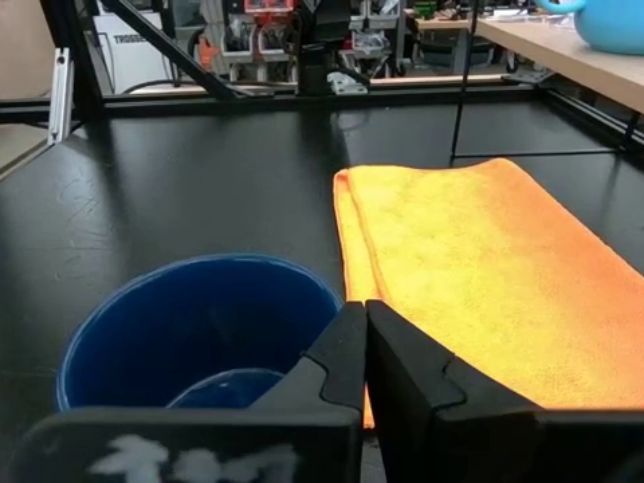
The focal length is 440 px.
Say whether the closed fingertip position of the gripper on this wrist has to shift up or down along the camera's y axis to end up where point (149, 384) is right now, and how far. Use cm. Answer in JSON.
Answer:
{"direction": "down", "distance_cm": 5.3}

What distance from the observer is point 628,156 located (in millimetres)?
499

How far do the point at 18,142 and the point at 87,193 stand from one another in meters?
3.322

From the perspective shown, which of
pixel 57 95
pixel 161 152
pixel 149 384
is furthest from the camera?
pixel 57 95

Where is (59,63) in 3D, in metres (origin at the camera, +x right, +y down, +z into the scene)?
(-0.396, -0.269, 0.644)

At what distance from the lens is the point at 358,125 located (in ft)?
2.030

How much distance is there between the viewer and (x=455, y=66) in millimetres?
2961

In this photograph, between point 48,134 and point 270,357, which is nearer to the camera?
point 270,357

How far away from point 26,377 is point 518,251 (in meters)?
0.357

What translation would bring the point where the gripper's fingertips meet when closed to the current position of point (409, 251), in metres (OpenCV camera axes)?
(0.060, -0.010, 0.238)

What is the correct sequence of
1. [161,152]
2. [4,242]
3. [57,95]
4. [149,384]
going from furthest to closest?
[57,95], [161,152], [4,242], [149,384]

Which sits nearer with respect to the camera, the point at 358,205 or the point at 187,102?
the point at 358,205

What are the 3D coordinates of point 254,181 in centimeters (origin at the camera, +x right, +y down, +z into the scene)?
(-7.5, -6.6, 47.8)

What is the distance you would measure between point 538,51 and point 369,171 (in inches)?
7.41

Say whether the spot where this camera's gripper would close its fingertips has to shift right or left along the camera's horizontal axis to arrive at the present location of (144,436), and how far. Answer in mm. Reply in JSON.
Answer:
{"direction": "left", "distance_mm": 25}

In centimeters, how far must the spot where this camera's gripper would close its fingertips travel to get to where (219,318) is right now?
13.8

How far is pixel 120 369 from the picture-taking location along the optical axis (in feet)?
0.626

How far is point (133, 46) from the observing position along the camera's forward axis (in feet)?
10.413

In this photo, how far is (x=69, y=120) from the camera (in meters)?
0.639

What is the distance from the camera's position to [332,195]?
1.459ft

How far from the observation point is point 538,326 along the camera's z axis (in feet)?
0.901

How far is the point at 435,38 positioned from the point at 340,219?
3.007 m

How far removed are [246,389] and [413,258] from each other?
0.164 metres

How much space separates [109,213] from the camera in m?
0.430

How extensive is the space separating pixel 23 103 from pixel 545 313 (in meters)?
0.864

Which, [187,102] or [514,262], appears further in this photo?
[187,102]

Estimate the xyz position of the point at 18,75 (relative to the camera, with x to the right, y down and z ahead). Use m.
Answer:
(-2.329, -1.270, 3.261)
